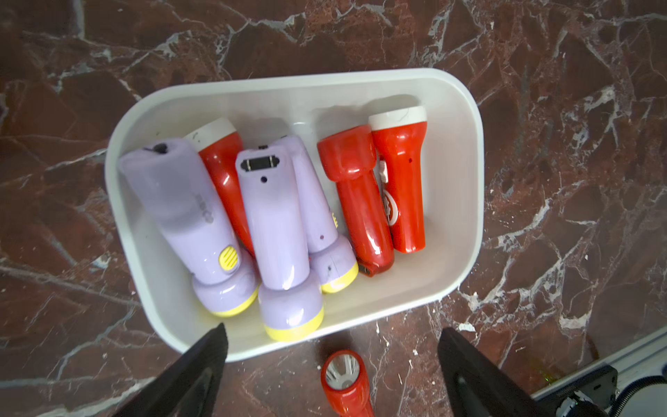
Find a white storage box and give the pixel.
column 465, row 144

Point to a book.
not visible

